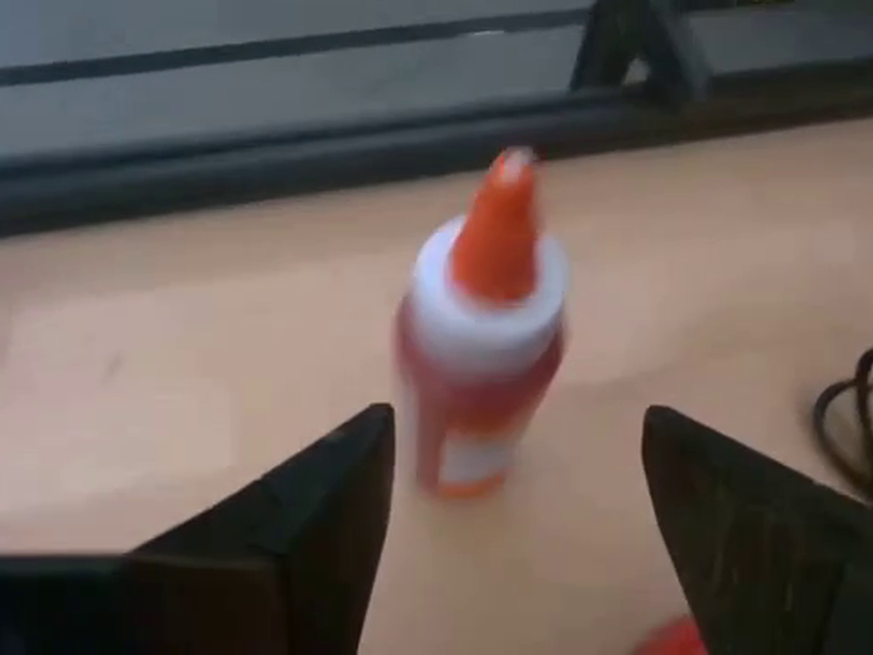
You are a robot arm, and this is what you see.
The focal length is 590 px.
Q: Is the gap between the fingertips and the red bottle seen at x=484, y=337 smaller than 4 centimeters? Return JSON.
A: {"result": true}
